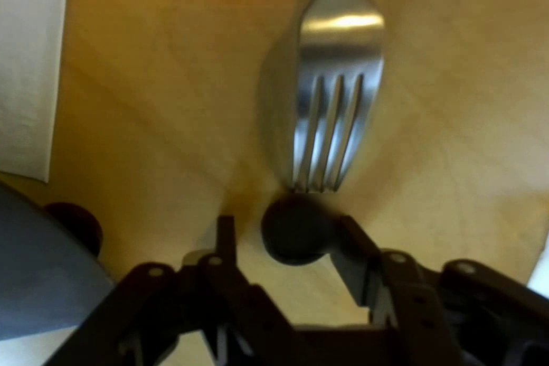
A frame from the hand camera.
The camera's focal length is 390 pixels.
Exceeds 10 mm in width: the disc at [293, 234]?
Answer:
Yes.
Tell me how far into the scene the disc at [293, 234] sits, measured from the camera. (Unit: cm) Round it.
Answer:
Approximately 16 cm.
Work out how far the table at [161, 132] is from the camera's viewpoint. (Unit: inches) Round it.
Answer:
Approximately 6 in.
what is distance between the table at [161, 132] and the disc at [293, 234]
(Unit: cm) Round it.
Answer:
Approximately 7 cm.
